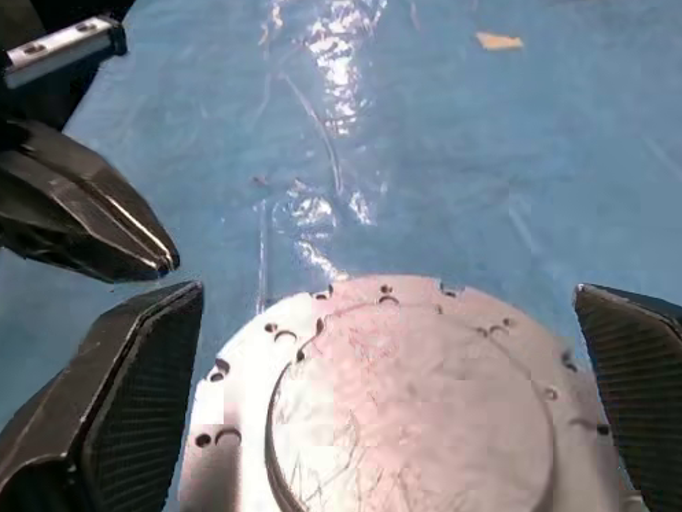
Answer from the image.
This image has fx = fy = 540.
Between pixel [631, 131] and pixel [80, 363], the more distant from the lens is pixel [631, 131].
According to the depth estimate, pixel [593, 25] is 0.343 metres from the camera.
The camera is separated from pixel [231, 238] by 0.236 metres.
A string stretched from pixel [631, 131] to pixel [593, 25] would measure 0.125 metres.
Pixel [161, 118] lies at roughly 0.326 metres from the camera.
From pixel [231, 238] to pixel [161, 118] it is 0.133 metres.
